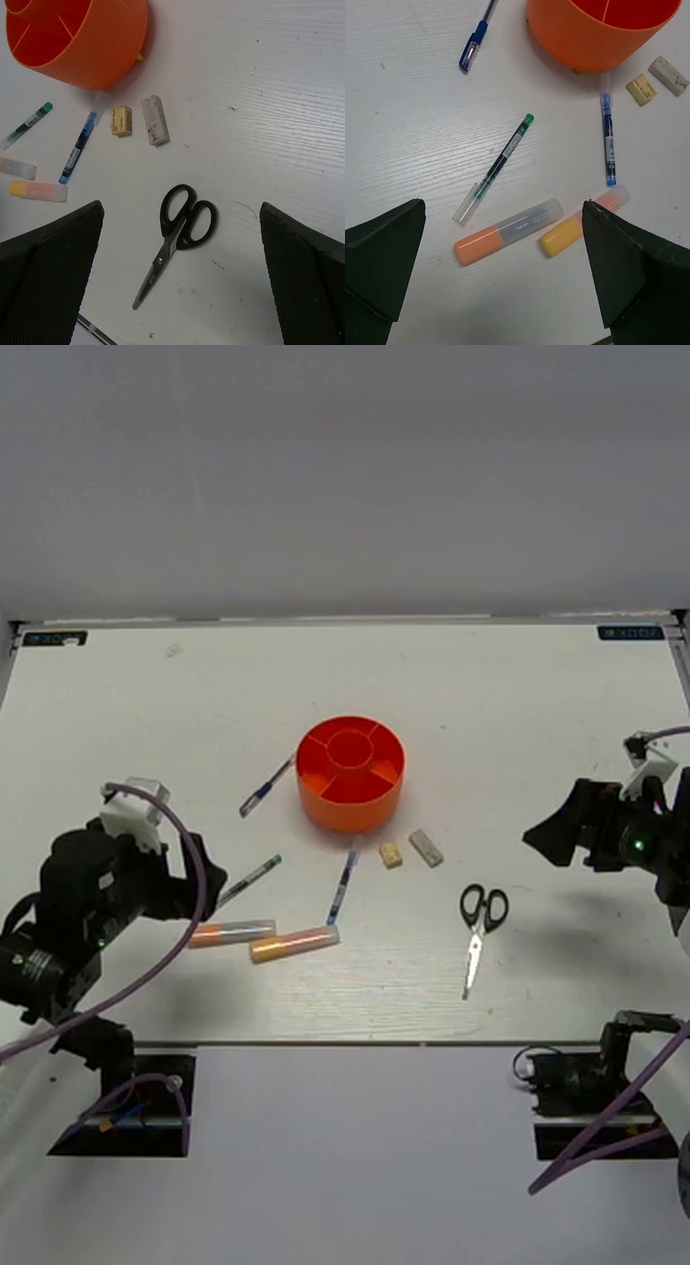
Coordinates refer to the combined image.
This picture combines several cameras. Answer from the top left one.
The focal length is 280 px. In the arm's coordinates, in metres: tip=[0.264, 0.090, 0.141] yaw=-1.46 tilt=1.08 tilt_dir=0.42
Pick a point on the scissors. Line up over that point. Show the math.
Scissors: at (178, 233)
Where the gripper would land: (254, 208)
Gap right in the image ≈ -0.081 m
Gap up in the image ≈ -0.027 m
Image right, in the arm's axes = (cos(yaw), sin(yaw)) = (cos(-1.46), sin(-1.46)) = (0.111, -0.994)
Image up, in the arm's axes = (-sin(yaw), cos(yaw)) = (0.994, 0.111)
Move = gap right × image right + gap up × image up = -0.081 × (0.111, -0.994) + (-0.027) × (0.994, 0.111) = (-0.036, 0.078) m
Goal = tip + move = (0.264, 0.090) + (-0.036, 0.078) = (0.228, 0.168) m
Length of the move = √((-0.036)² + 0.078²) = 0.086 m
Lined up to begin with (within 0.02 m)? 0.086 ≥ 0.02, so no
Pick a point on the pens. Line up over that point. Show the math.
Pens: at (80, 144)
Where the gripper would land: (254, 208)
Gap right in the image ≈ -0.235 m
Gap up in the image ≈ 0.083 m
Image right, in the arm's axes = (cos(yaw), sin(yaw)) = (cos(-1.46), sin(-1.46)) = (0.111, -0.994)
Image up, in the arm's axes = (-sin(yaw), cos(yaw)) = (0.994, 0.111)
Move = gap right × image right + gap up × image up = -0.235 × (0.111, -0.994) + 0.083 × (0.994, 0.111) = (0.056, 0.243) m
Goal = tip + move = (0.264, 0.090) + (0.056, 0.243) = (0.320, 0.333) m
Length of the move = √(0.056² + 0.243²) = 0.249 m
Lined up to begin with (within 0.02 m)? 0.249 ≥ 0.02, so no
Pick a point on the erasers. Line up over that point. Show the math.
Erasers: at (121, 121)
Where the gripper would land: (254, 208)
Gap right in the image ≈ -0.154 m
Gap up in the image ≈ 0.102 m
Image right, in the arm's axes = (cos(yaw), sin(yaw)) = (cos(-1.46), sin(-1.46)) = (0.111, -0.994)
Image up, in the arm's axes = (-sin(yaw), cos(yaw)) = (0.994, 0.111)
Move = gap right × image right + gap up × image up = -0.154 × (0.111, -0.994) + 0.102 × (0.994, 0.111) = (0.084, 0.164) m
Goal = tip + move = (0.264, 0.090) + (0.084, 0.164) = (0.348, 0.254) m
Length of the move = √(0.084² + 0.164²) = 0.184 m
Lined up to begin with (within 0.02 m)? 0.184 ≥ 0.02, so no
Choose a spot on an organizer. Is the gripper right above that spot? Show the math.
Organizer: at (78, 37)
Where the gripper would land: (254, 208)
Gap right in the image ≈ -0.135 m
Gap up in the image ≈ 0.157 m
Image right, in the arm's axes = (cos(yaw), sin(yaw)) = (cos(-1.46), sin(-1.46)) = (0.111, -0.994)
Image up, in the arm's axes = (-sin(yaw), cos(yaw)) = (0.994, 0.111)
Move = gap right × image right + gap up × image up = -0.135 × (0.111, -0.994) + 0.157 × (0.994, 0.111) = (0.141, 0.152) m
Goal = tip + move = (0.264, 0.090) + (0.141, 0.152) = (0.405, 0.242) m
Length of the move = √(0.141² + 0.152²) = 0.207 m
Lined up (within 0.02 m)? 0.207 ≥ 0.02, so no
